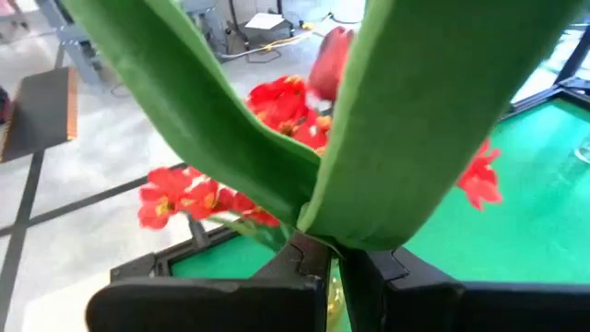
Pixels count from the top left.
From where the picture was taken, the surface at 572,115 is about 60 cm away.
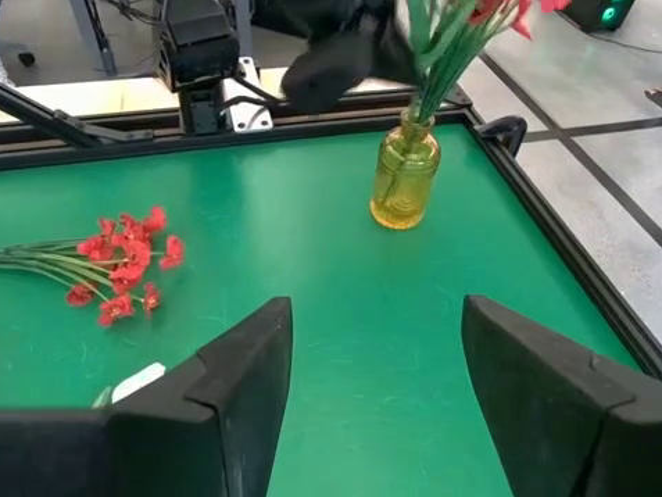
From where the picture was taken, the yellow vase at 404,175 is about 47 cm away.
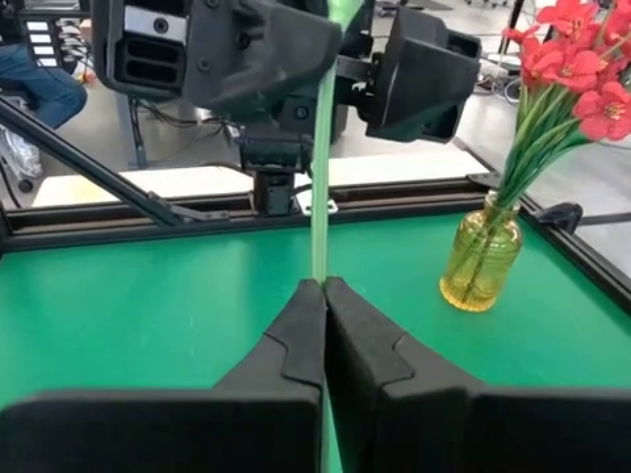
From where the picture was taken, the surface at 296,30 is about 15 cm away.
